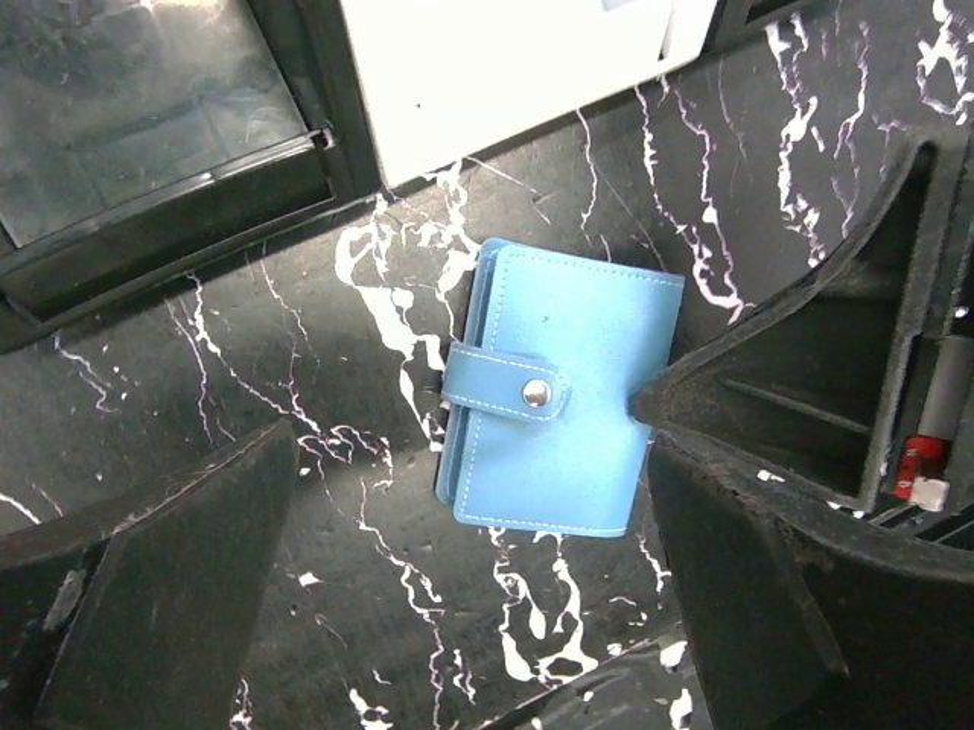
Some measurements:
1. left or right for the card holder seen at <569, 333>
Right
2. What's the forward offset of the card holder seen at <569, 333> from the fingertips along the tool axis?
Roughly 0.068 metres
